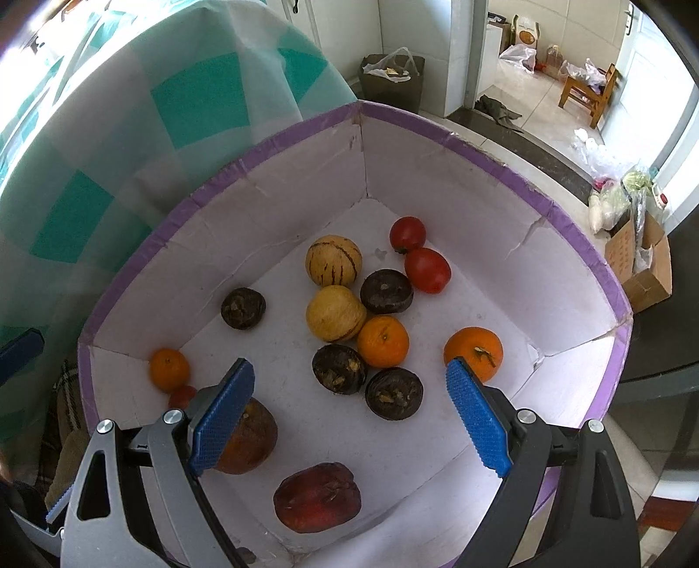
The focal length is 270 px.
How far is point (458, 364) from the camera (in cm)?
10.5
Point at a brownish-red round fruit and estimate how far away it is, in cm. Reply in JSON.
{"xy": [319, 497], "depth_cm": 13.5}
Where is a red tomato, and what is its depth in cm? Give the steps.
Location: (428, 271)
Edge pixels: (406, 255), (446, 284)
Apparent size = √((446 − 406)² + (284 − 255)²) = 49 px
Real size ≈ 4.1 cm
Depth = focal length × real size / apparent size = 270 × 4.1 / 49 = 22.6 cm
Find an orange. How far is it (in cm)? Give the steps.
Location: (382, 340)
Edge pixels: (383, 315), (383, 368)
Apparent size = 368 − 315 = 53 px
Real size ≈ 3.9 cm
Depth = focal length × real size / apparent size = 270 × 3.9 / 53 = 19.9 cm
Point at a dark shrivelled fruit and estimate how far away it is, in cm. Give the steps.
Location: (338, 365)
Edge pixels: (315, 353), (363, 382)
Apparent size = √((363 − 315)² + (382 − 353)²) = 56 px
Real size ≈ 4.3 cm
Depth = focal length × real size / apparent size = 270 × 4.3 / 56 = 20.7 cm
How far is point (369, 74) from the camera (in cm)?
71.1
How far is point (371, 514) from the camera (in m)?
0.17
